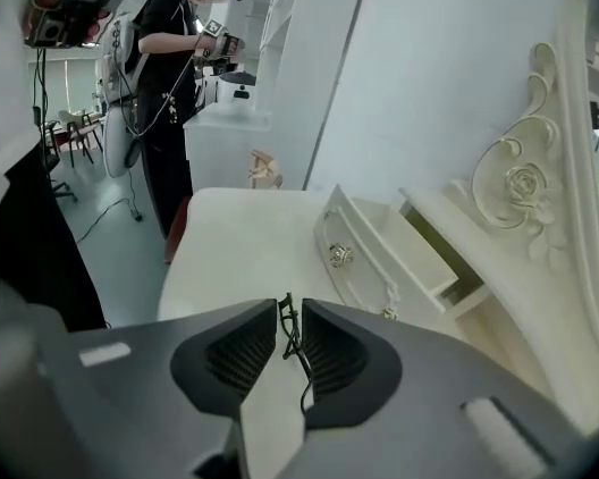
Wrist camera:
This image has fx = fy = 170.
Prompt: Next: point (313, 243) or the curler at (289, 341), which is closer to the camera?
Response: The curler at (289, 341).

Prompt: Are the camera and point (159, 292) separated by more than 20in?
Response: Yes.

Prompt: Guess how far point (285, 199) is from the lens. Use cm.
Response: 31.1cm.

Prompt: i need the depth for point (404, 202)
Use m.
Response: 0.256m.

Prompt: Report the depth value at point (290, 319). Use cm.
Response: 16.5cm.

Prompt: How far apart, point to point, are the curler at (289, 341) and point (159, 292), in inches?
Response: 42.4in.

